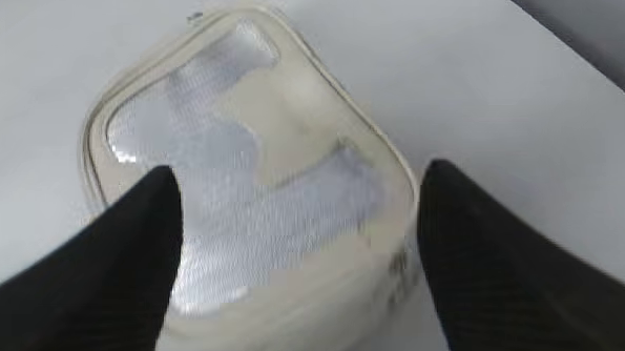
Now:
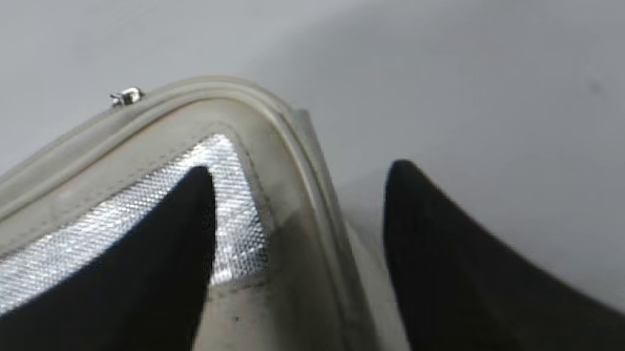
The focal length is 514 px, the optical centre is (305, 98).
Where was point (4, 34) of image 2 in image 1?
[42, 47]
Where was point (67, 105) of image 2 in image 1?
[100, 79]
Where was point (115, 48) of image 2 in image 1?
[127, 41]
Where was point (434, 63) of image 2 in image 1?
[327, 15]
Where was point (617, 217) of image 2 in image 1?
[426, 67]
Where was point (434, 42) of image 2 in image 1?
[326, 5]
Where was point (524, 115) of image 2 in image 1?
[377, 31]
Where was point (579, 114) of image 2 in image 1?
[403, 25]
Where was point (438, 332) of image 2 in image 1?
on the gripper
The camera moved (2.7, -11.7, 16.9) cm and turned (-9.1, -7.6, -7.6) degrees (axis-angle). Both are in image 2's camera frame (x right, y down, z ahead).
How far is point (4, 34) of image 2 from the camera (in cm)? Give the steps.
Match in image 1: (42, 47)
Lens distortion: small
With the camera's turn undone = (42, 47) rotated by (9.1, 7.6, 7.6) degrees = (130, -62)
Disparity in x = 130 − 4 = 126 px
Pixels from centre = 130 − 305 = -175 px
Depth = (focal length × move right − pixels from centre × move ahead) / disparity = (514 × 2.7 − (-175) × 16.9) / 126 = (1387.8 − (-2957.5)) / 126 = 4345.3 / 126 = 34.5 cm
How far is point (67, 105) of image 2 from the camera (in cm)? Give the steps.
Match in image 1: (100, 79)
Lens distortion: small
With the camera's turn undone = (100, 79) rotated by (9.1, 7.6, 7.6) degrees = (181, -23)
Disparity in y = -23 − 105 = -128 px
Pixels from centre = -23 − 98 = -121 px
Depth = (focal length × move down − pixels from centre × move ahead) / disparity = (514 × (-11.7) − (-121) × 16.9) / (-128) = (-6013.8 − (-2044.9)) / (-128) = -3968.9 / (-128) = 31.0 cm
